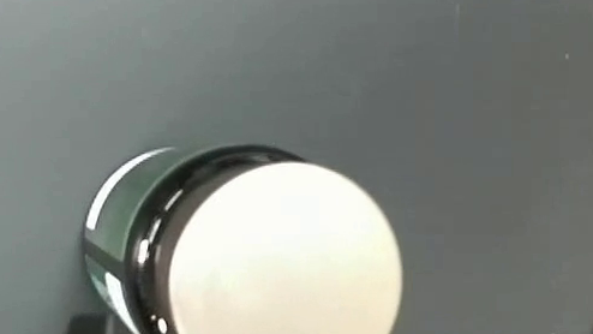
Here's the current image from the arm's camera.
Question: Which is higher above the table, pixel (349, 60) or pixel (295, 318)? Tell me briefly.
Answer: Of pixel (349, 60) and pixel (295, 318), pixel (295, 318) is higher.

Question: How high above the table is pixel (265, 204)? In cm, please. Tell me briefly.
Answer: Pixel (265, 204) is 11.7 centimeters above the table.

